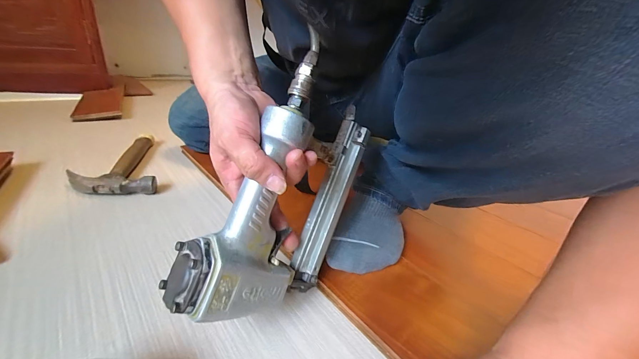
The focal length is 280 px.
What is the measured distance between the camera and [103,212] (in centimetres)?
45.3

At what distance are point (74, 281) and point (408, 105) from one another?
41.8 cm

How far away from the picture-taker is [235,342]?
0.909ft

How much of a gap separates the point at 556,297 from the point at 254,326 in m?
0.269

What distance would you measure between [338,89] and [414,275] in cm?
27.6

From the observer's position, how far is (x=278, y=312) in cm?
31.1

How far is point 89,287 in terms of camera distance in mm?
322

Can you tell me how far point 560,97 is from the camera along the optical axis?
0.102m

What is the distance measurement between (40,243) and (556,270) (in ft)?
1.932

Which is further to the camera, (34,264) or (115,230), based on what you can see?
(115,230)

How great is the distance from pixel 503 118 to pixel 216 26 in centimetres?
27.7

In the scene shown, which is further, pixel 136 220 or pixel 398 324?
pixel 136 220

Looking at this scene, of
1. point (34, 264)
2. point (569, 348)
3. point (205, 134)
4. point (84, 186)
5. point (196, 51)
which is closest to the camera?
point (569, 348)

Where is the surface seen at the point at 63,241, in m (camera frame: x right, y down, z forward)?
(-0.362, 0.087, 0.391)

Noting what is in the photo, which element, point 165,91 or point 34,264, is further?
point 165,91

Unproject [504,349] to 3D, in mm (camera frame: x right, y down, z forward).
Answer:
(146, 134, 218)

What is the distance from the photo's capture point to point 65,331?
276mm

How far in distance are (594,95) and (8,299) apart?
50.3 centimetres

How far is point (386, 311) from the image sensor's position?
308 millimetres

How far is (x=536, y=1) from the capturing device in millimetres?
95

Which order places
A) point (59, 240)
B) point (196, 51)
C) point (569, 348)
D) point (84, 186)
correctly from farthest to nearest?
point (84, 186), point (59, 240), point (196, 51), point (569, 348)

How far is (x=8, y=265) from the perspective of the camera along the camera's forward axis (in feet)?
1.112

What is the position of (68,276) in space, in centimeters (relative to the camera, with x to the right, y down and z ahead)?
(-30.3, 11.7, 33.4)
